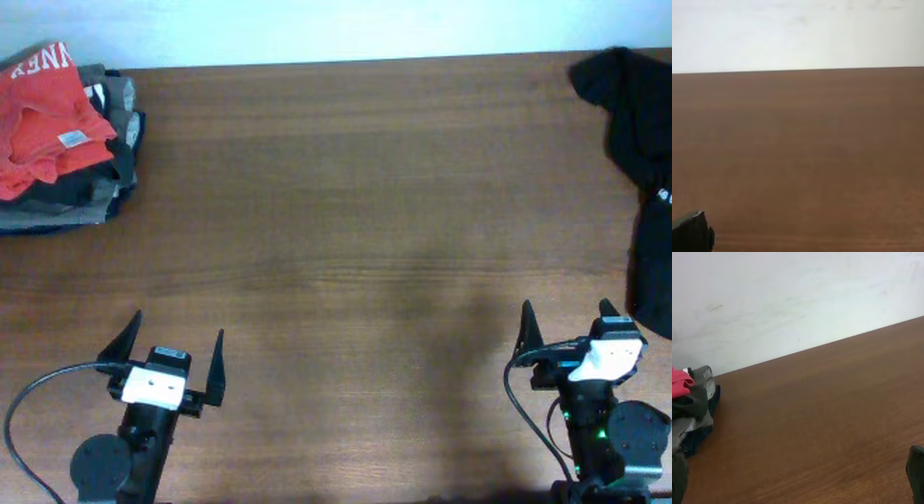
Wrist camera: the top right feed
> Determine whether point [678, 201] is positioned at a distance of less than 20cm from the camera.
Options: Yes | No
No
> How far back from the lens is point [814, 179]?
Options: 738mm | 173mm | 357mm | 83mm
357mm
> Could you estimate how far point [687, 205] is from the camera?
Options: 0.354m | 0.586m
0.354m
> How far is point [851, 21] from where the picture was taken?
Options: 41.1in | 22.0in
22.0in
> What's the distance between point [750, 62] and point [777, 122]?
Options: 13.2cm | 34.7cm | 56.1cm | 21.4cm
21.4cm
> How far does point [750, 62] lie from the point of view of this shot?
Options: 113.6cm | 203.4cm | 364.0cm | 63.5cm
63.5cm
